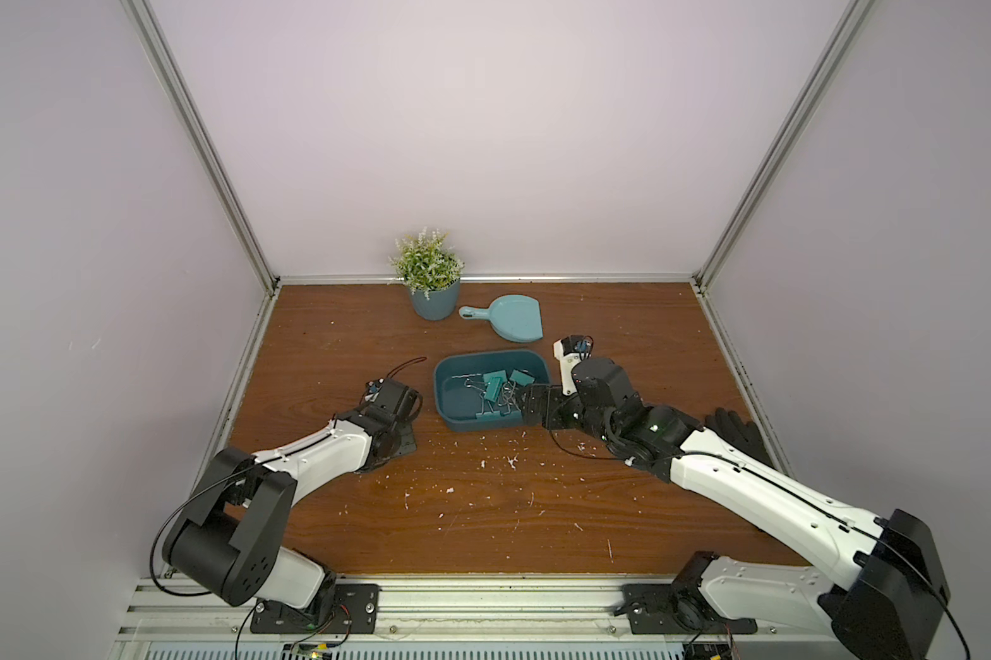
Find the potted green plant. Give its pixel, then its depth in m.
(425, 262), 1.029 m
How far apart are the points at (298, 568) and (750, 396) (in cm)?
100.8
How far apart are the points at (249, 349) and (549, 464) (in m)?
0.78
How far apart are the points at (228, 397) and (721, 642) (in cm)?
106.9
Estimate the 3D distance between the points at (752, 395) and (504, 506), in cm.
65.3
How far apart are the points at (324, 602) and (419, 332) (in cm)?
62.0
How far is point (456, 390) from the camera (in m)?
1.03
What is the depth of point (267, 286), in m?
1.25
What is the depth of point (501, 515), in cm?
84.7
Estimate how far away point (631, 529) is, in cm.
83.2
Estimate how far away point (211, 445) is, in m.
1.00
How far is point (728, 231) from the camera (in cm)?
112.1
